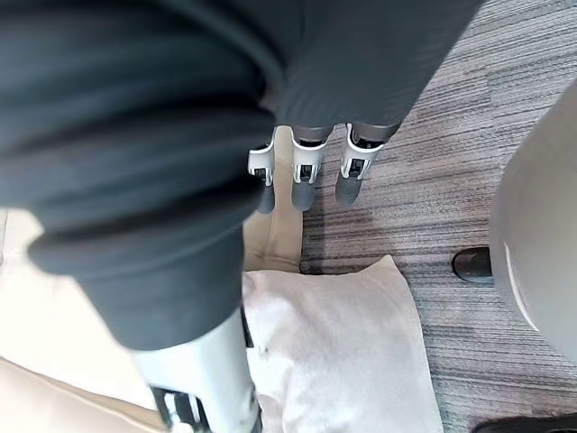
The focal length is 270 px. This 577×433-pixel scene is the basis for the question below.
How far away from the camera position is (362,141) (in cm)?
12.4

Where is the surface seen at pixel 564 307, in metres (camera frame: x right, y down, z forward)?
(0.172, 0.047, 0.163)

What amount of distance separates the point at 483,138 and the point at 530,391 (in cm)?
46.7

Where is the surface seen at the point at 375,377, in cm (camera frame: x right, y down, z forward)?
(12.6, 20.0, 36.8)

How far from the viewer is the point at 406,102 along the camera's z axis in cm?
8.8

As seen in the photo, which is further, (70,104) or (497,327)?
(497,327)

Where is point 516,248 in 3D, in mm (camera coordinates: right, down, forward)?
(166, 14, 192)

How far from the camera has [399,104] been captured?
8.7cm

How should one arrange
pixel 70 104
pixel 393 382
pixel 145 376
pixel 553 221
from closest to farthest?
pixel 70 104, pixel 145 376, pixel 553 221, pixel 393 382

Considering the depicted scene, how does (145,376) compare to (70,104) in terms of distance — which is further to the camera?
(145,376)

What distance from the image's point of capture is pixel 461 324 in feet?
1.703

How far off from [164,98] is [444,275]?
2.007ft

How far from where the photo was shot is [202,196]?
0.056 meters

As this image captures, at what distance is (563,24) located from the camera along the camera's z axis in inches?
19.97

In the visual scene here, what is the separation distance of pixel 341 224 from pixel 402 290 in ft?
0.660

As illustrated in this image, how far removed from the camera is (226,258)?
0.208 feet

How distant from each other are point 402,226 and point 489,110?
28.5 centimetres

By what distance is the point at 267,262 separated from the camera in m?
0.462

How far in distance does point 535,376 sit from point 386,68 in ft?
2.084

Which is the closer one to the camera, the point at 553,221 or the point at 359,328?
the point at 553,221

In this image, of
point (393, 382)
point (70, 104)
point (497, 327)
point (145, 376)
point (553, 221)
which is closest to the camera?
point (70, 104)

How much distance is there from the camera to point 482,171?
1.754 ft

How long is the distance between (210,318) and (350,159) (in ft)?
0.370
